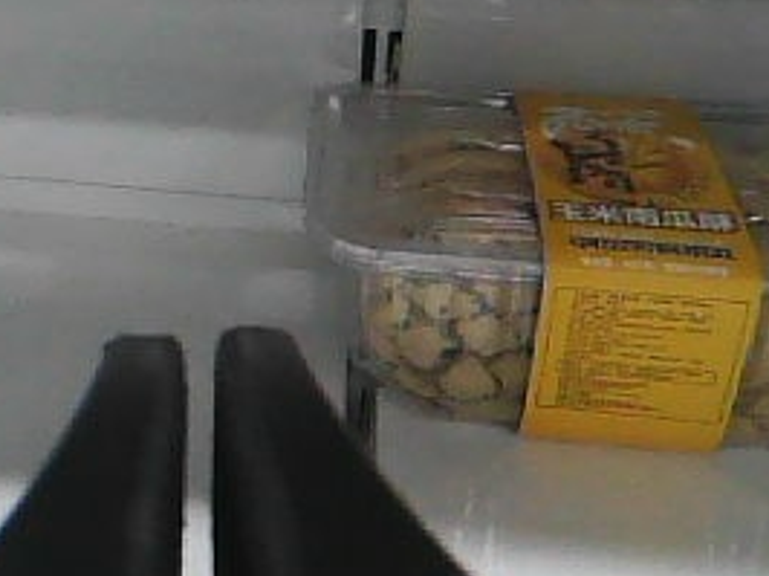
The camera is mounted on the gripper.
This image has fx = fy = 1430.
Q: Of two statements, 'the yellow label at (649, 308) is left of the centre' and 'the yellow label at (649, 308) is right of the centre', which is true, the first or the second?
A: The second
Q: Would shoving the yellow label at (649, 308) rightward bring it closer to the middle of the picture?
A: No
